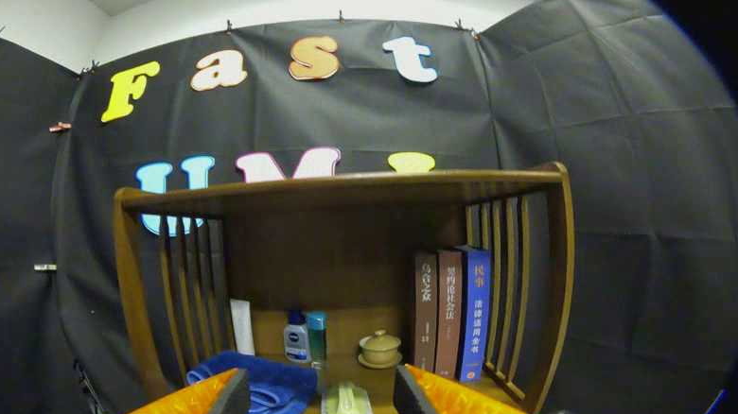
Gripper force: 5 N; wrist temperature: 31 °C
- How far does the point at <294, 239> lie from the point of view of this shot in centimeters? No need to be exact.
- Roughly 65 cm.
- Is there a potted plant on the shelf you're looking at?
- No, I don't see a potted plant on the shelf.
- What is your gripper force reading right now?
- 5 N
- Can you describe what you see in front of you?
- I see a wooden shelf holding books, a lidded pot, some toiletries and a blue cloth, with colorful letters on a black backdrop behind it and my gripper at the bottom of the view.
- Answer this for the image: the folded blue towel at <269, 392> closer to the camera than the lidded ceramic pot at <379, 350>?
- Yes.
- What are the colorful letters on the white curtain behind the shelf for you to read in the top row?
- The curtain is black; they read "Fast".
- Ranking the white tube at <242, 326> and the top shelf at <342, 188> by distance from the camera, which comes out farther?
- The white tube.
